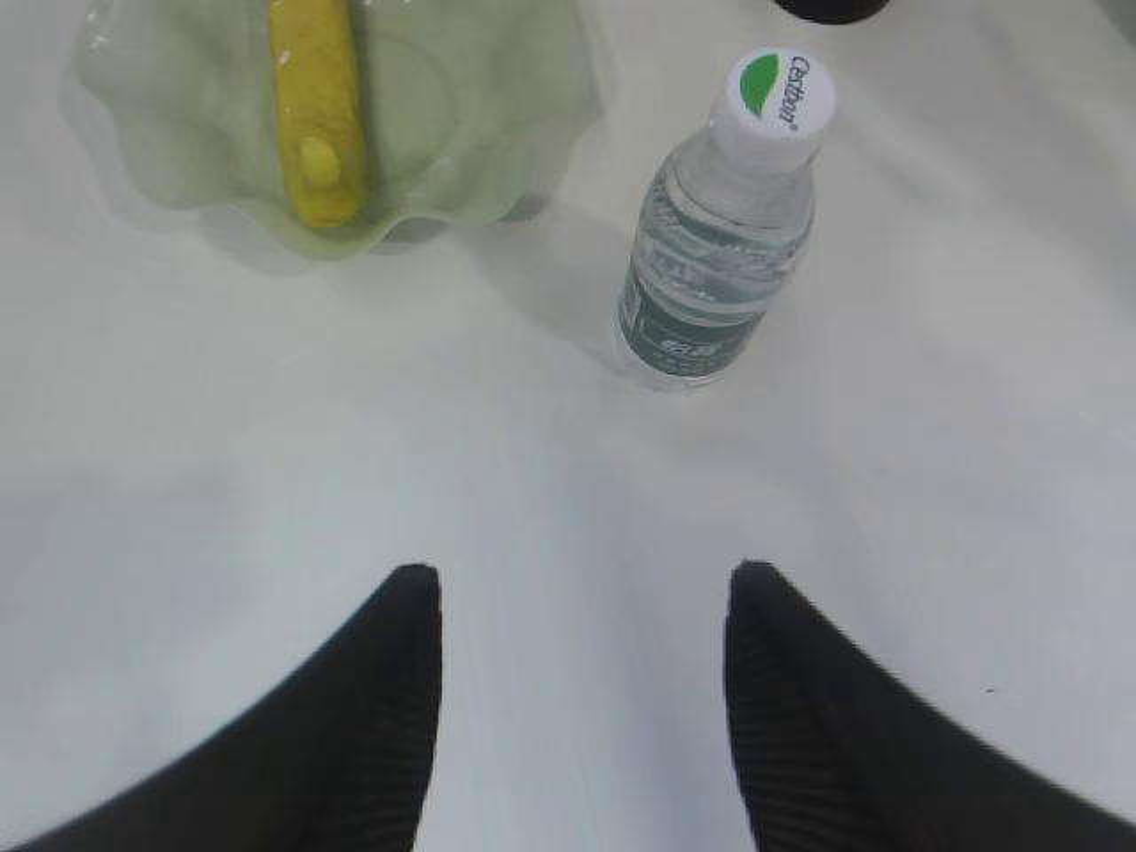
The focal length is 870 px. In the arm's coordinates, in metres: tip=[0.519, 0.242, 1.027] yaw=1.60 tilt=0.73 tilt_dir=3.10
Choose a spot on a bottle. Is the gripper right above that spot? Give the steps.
Bottle: pixel (728, 205)
Where the gripper would land: (538, 692)
Error right in the image ~ 0.051 m
Error up in the image ~ 0.138 m
Image right, in the arm's axes = (cos(yaw), sin(yaw)) = (cos(1.60), sin(1.60)) = (-0.029, 1.000)
Image up, in the arm's axes = (-sin(yaw), cos(yaw)) = (-1.000, -0.029)
Move = error right * image right + error up * image up = 0.051 * (-0.029, 1.000) + 0.138 * (-1.000, -0.029) = (-0.139, 0.047) m
New position = tip + move = (0.519, 0.242) + (-0.139, 0.047) = (0.380, 0.289) m
Distance to move = sqrt((-0.139)**2 + 0.047**2) = 0.147 m
Lined up (within 0.02 m)? 0.147 >= 0.02, so no
